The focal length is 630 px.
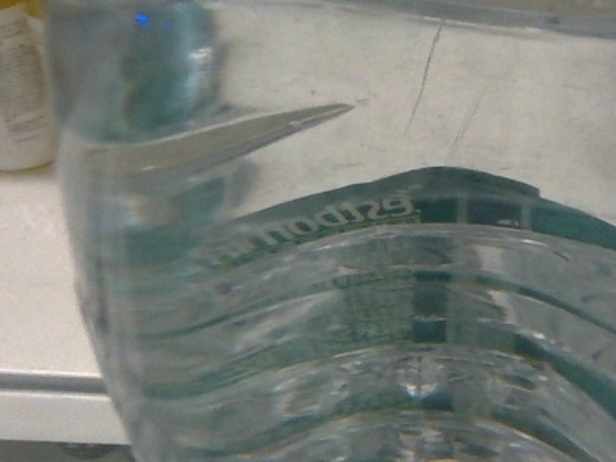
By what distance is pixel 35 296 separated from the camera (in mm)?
319

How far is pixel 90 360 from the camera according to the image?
28.4cm

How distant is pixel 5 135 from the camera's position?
1.237 feet

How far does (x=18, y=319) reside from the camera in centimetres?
30.7

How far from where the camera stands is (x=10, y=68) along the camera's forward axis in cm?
35.4
